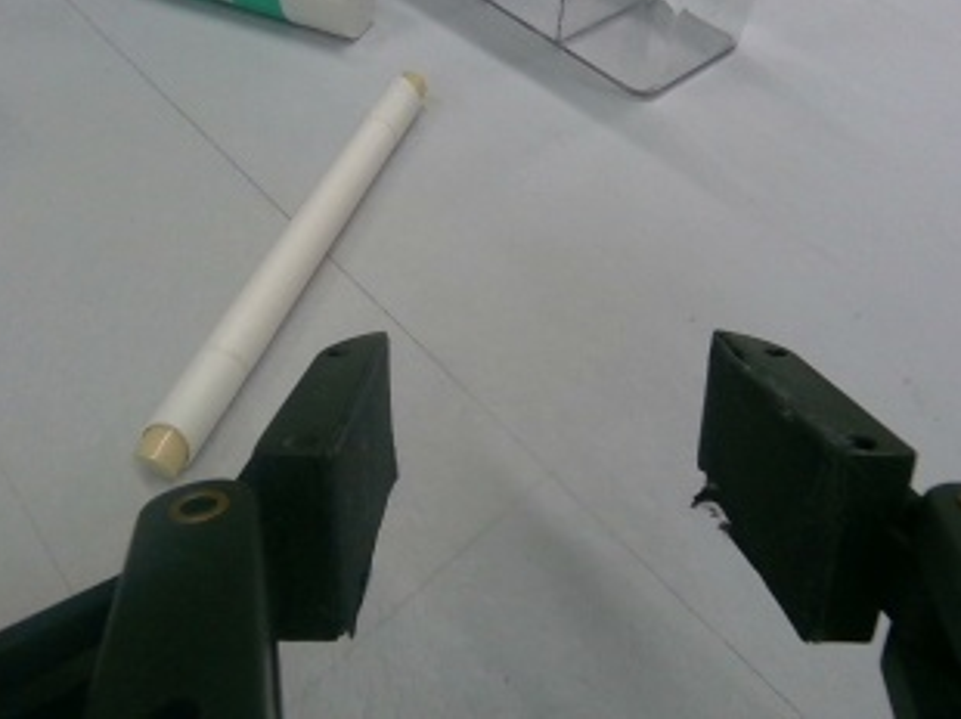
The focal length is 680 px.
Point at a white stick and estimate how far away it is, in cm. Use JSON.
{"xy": [190, 410], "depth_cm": 14.8}
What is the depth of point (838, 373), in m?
0.174
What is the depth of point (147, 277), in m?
0.183
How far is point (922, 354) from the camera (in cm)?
17.9
